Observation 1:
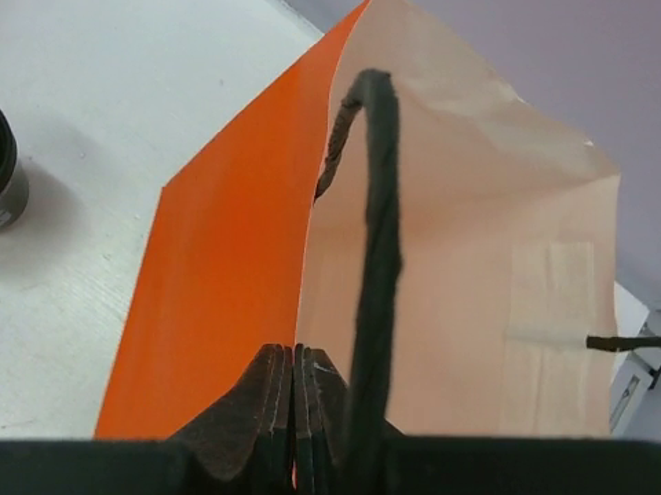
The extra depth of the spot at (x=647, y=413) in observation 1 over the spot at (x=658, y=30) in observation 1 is 19.5 cm.
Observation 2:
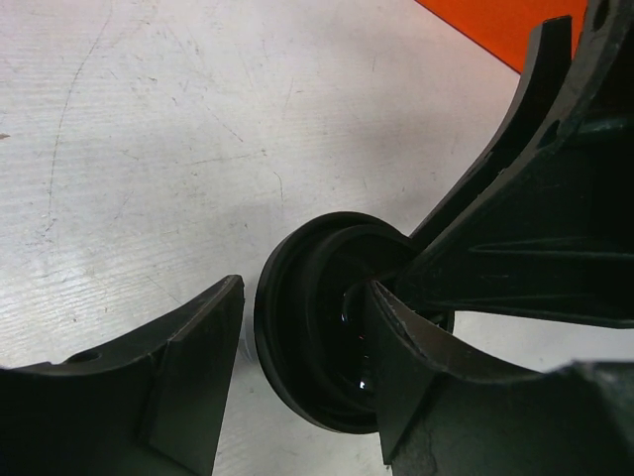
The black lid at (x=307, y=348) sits 13.8 cm from the camera.
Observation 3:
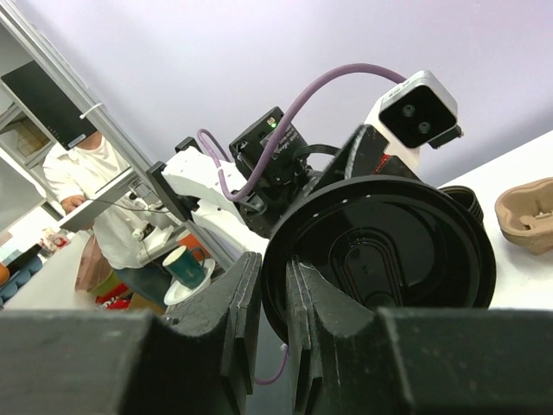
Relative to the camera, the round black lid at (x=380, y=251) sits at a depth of 13.9 cm.
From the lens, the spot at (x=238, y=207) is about 40.7 cm away.
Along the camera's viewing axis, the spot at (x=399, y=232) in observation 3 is 13.7 cm out.
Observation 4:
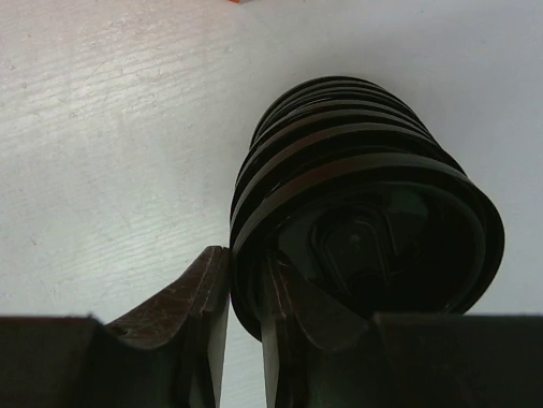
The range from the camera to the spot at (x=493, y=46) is 23.7 cm.
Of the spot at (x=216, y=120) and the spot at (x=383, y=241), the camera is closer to the spot at (x=383, y=241).
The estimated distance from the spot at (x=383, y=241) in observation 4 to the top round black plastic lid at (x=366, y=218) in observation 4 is 1.1 cm.
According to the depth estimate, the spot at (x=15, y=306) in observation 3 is 192.2 cm from the camera.
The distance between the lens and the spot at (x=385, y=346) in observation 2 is 10.2 cm.
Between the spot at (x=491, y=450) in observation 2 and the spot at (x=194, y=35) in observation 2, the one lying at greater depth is the spot at (x=194, y=35) in observation 2.
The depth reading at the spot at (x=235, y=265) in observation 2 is 23.9 cm.
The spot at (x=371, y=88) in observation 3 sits 67.5 cm from the camera.
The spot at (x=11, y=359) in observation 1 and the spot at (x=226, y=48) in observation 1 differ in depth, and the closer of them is the spot at (x=11, y=359) in observation 1.
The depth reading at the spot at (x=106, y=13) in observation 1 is 45.9 cm.
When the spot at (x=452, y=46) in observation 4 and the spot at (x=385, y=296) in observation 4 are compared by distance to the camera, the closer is the spot at (x=385, y=296) in observation 4.
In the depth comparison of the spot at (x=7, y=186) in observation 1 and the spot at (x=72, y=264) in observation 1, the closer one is the spot at (x=7, y=186) in observation 1.
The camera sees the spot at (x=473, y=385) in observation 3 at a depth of 2.8 cm.
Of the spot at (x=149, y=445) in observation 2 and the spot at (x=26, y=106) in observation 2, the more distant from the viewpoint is the spot at (x=26, y=106) in observation 2.
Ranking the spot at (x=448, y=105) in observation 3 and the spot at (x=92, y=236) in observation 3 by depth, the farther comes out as the spot at (x=92, y=236) in observation 3.
